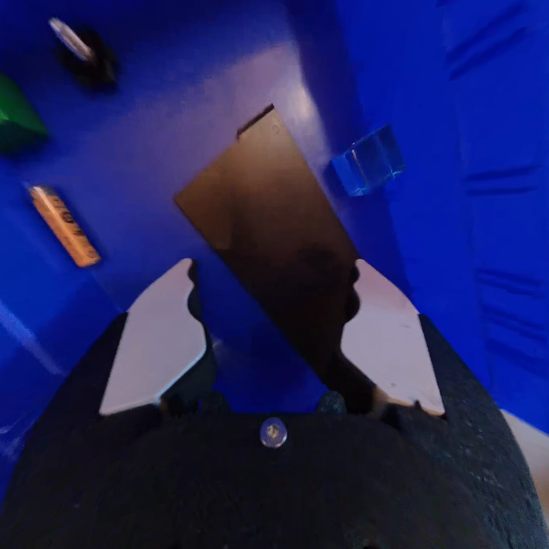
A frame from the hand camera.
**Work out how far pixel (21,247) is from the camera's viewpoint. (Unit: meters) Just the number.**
0.105

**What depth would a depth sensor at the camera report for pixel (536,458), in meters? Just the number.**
0.268

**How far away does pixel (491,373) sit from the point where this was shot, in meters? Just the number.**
0.138

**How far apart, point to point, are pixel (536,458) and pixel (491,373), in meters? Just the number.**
0.269

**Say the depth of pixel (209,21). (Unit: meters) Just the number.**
0.112

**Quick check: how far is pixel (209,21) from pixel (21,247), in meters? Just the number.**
0.138

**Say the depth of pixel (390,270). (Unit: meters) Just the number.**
0.167

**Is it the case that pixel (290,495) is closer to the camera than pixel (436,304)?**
yes

